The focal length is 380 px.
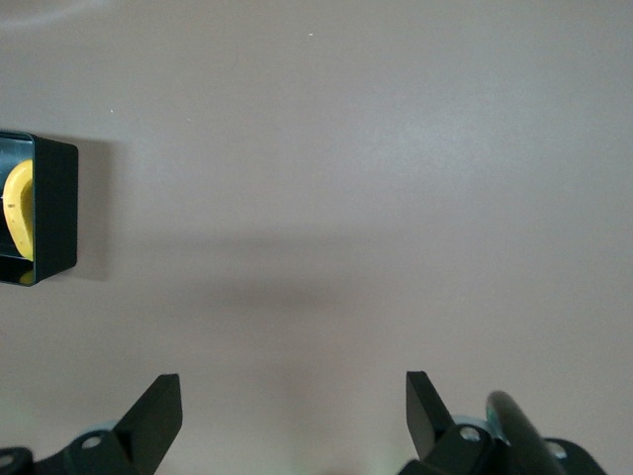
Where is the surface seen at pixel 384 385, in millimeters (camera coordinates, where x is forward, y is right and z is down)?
(660, 113, 253)

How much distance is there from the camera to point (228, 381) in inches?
27.53

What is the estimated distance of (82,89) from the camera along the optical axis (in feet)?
2.152

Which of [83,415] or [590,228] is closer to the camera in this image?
[590,228]

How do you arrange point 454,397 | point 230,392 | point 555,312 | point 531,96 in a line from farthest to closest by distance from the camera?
1. point 230,392
2. point 454,397
3. point 555,312
4. point 531,96

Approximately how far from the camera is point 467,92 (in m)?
0.575

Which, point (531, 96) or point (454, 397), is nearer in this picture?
point (531, 96)

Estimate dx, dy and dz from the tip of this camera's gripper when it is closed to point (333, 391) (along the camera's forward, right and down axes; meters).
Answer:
(0.511, 0.037, 0.209)

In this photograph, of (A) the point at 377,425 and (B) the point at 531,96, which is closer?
(B) the point at 531,96

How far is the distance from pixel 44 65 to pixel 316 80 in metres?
0.479

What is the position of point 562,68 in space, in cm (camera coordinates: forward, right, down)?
(55.3, 35.5, -24.9)

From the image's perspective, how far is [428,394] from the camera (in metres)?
0.126

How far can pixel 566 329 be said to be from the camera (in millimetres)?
605

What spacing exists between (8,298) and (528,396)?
970 mm

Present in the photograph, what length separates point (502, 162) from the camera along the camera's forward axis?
58.3 centimetres

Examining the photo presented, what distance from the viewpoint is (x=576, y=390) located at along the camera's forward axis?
61.7 cm

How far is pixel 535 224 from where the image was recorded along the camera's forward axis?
1.933 ft

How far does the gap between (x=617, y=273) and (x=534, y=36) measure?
1.244ft

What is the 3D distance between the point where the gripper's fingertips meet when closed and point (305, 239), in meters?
0.482

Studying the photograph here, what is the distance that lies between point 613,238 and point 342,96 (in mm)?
469

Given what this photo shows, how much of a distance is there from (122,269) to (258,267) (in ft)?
0.849

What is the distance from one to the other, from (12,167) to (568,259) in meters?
0.937

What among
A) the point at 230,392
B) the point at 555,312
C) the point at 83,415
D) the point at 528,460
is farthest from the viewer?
the point at 83,415

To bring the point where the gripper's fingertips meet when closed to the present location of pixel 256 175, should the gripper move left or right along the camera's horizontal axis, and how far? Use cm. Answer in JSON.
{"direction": "left", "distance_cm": 9.3}

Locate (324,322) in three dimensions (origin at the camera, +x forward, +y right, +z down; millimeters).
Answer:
(658, 10, 142)

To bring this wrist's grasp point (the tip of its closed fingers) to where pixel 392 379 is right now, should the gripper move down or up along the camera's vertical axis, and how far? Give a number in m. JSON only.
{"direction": "down", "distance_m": 0.182}

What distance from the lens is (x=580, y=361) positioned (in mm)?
609
